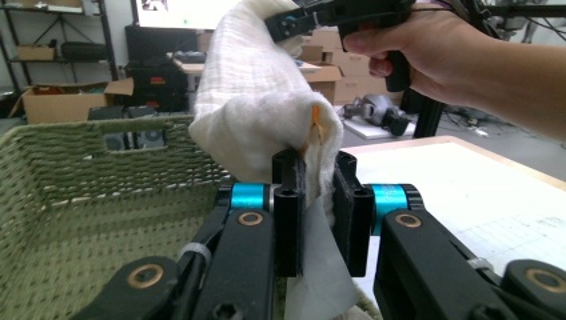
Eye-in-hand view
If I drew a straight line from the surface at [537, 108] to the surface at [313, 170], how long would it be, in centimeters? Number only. 20.5
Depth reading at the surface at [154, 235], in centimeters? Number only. 35.8
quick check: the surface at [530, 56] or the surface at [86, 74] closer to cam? surface at [530, 56]
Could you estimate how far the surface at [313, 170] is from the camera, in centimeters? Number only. 10.7
